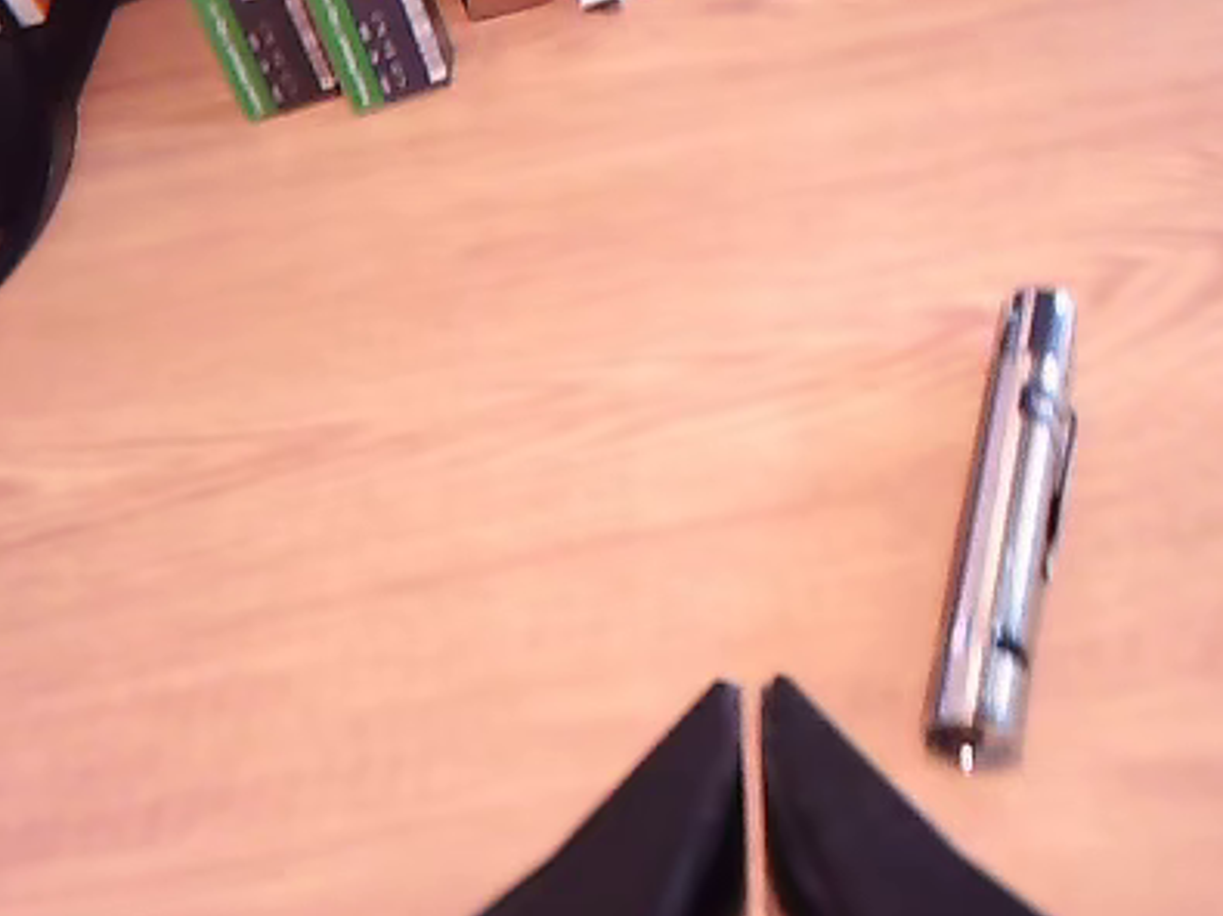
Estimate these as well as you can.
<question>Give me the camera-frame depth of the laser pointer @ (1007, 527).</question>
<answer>25.6 centimetres</answer>
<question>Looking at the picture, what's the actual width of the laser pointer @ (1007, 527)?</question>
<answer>1.8 centimetres</answer>
